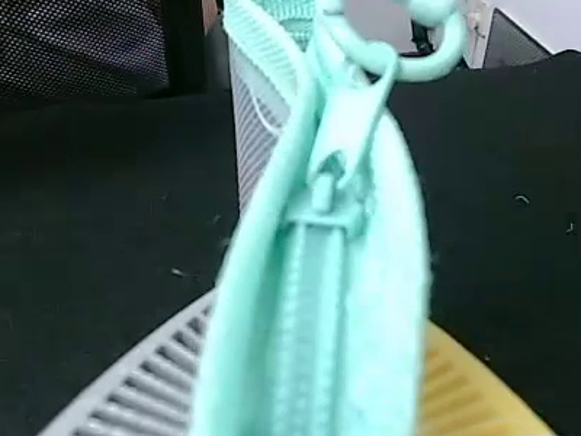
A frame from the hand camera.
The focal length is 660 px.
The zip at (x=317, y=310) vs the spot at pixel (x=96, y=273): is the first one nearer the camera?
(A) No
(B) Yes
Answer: (B)
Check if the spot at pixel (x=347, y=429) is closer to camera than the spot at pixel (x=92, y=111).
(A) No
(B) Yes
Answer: (B)
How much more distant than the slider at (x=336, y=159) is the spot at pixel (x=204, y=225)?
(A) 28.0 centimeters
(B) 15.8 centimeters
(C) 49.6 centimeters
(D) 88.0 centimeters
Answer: (A)
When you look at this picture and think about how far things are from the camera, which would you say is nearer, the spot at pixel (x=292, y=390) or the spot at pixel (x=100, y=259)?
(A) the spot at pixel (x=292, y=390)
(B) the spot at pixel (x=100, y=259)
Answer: (A)
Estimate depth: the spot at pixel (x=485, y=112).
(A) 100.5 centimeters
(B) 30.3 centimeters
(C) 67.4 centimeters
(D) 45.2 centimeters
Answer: (D)
